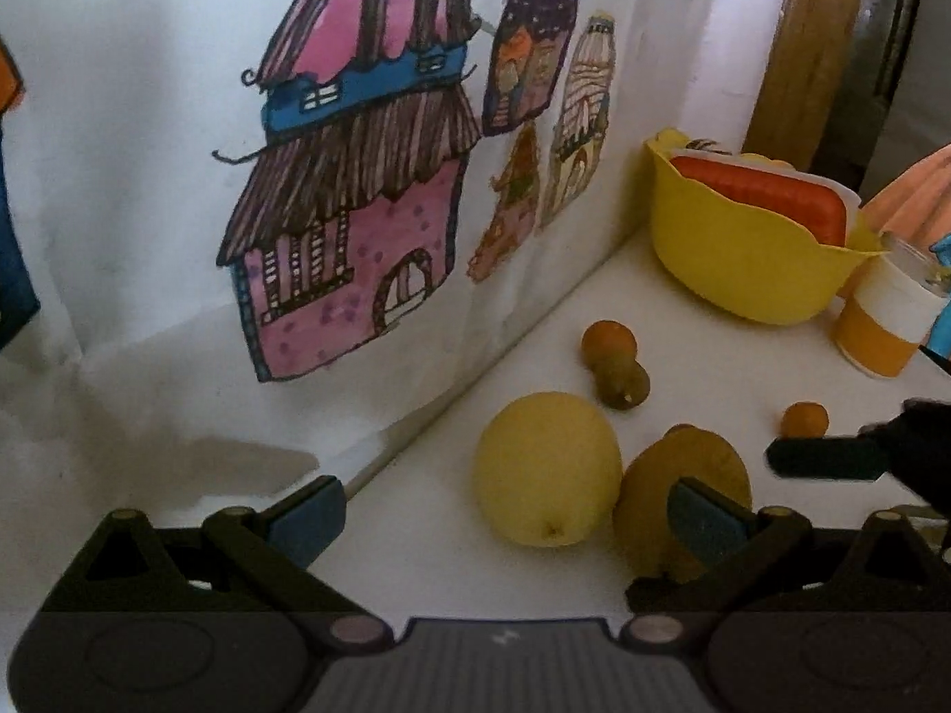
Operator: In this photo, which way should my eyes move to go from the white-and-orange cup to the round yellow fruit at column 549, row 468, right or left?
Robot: left
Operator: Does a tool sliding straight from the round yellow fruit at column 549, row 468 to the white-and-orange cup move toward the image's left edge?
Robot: no
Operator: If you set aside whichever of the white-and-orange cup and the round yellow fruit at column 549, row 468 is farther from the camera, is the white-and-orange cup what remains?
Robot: no
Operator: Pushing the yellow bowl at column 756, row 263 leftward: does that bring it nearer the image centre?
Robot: yes
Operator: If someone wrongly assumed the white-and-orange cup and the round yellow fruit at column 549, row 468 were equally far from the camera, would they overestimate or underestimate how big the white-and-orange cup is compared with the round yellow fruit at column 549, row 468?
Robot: underestimate
